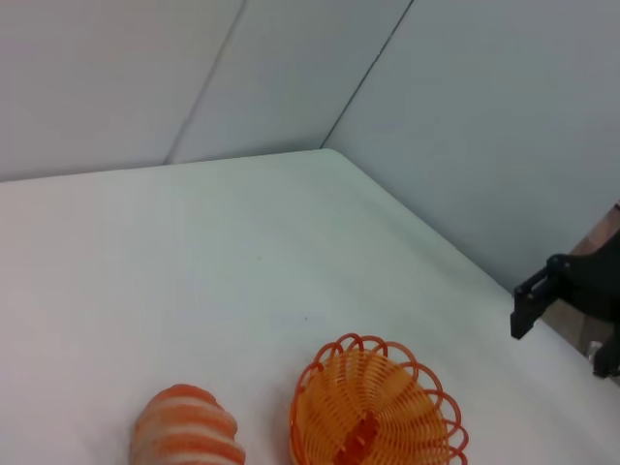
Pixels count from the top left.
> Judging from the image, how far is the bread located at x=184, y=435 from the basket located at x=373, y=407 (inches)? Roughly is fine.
7in
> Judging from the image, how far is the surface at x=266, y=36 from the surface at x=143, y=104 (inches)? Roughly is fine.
7in
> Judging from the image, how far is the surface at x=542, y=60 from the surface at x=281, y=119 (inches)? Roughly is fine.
14in
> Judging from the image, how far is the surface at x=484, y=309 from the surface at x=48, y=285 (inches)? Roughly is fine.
23in
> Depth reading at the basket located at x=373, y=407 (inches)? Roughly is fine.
18in
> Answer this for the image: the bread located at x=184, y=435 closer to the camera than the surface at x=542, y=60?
yes
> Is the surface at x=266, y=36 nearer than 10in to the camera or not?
no
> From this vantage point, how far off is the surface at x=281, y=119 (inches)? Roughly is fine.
32in
